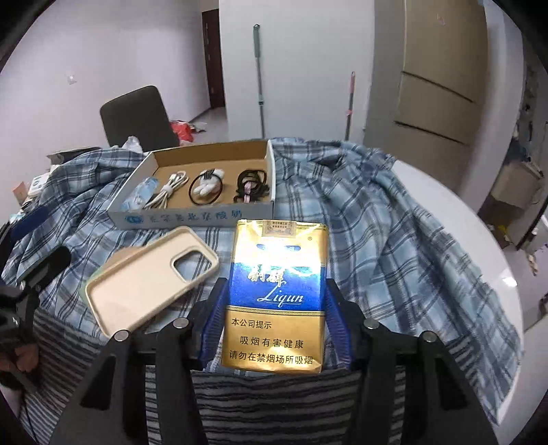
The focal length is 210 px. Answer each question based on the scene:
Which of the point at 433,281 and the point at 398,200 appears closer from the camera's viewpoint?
the point at 433,281

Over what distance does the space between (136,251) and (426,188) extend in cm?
49.7

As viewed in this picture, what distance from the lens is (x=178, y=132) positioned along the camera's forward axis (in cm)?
211.9

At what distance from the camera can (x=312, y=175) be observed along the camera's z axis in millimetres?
346

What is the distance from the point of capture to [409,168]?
39.3 centimetres

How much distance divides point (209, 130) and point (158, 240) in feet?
9.890

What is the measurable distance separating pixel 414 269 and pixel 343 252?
8.7 centimetres

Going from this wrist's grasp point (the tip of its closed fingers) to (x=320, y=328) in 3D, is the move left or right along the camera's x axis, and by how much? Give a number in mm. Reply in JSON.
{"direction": "right", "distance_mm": 23}

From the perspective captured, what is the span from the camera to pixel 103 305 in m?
0.147

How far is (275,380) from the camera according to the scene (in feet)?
0.385

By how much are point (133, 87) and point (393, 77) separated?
2433mm

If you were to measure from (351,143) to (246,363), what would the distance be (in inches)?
15.12

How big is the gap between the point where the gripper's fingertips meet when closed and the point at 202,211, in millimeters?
151

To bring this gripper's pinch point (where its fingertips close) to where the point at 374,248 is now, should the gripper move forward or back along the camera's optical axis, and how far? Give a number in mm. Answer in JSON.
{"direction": "forward", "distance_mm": 67}

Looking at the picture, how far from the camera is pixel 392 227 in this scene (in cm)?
24.4

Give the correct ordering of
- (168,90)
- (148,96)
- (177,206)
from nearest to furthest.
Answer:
1. (177,206)
2. (148,96)
3. (168,90)

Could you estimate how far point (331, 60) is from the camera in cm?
93.8

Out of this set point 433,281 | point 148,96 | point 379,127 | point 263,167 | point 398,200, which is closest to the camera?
point 433,281

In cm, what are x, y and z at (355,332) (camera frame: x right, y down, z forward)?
(3.3, 4.1, 7.2)

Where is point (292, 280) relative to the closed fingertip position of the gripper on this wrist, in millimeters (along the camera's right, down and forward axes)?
(9, -9, -19)

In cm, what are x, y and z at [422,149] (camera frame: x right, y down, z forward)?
(73.7, -39.3, 79.1)

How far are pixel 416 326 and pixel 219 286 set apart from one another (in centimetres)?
17.8

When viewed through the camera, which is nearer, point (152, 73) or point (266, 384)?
point (266, 384)

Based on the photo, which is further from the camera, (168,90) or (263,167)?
(168,90)

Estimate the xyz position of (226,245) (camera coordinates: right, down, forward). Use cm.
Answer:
(-5.4, 2.0, 24.2)

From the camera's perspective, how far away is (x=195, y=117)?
123.86 inches

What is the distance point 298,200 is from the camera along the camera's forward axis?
0.972 feet
